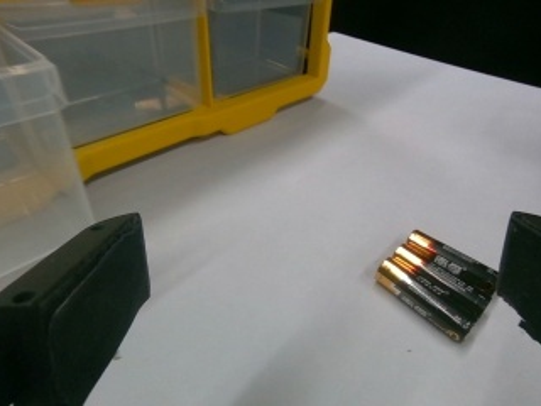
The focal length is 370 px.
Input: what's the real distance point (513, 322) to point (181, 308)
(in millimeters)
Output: about 161 mm
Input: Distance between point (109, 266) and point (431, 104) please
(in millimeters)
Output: about 383 mm
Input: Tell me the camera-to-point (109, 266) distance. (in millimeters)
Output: about 76 mm
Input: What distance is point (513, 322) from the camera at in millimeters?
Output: about 174 mm
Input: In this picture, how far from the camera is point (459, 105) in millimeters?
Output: about 379 mm
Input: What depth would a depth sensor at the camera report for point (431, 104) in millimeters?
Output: about 379 mm
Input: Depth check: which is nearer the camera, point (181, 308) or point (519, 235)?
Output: point (519, 235)
